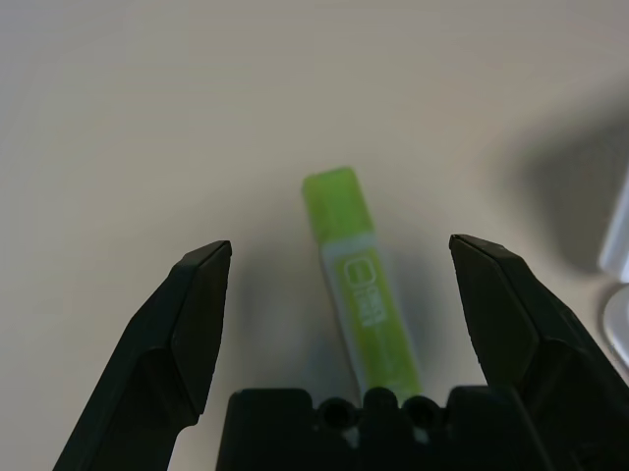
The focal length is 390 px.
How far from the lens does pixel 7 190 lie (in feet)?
0.631

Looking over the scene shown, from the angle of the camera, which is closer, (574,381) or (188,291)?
(574,381)

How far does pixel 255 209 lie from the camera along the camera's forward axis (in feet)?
0.594

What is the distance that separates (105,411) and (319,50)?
0.663 ft

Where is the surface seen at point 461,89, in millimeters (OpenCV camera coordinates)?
(74, -76, 198)

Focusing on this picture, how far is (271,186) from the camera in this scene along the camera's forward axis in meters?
0.185

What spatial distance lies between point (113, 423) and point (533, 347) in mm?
77

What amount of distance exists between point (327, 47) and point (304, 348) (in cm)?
16.1

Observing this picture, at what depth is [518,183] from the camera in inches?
6.98

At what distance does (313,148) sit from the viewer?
191 mm

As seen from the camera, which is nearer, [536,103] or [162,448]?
[162,448]

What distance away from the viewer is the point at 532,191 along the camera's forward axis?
0.576 feet

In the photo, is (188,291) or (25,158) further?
(25,158)

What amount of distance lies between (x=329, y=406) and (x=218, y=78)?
0.644 ft

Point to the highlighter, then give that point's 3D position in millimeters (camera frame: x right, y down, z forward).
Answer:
[361,293], at (18, 23, 155)

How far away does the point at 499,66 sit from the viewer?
0.660ft

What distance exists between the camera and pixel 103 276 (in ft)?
0.569

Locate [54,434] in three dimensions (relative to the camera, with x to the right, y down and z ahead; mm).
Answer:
(-103, 77, 150)
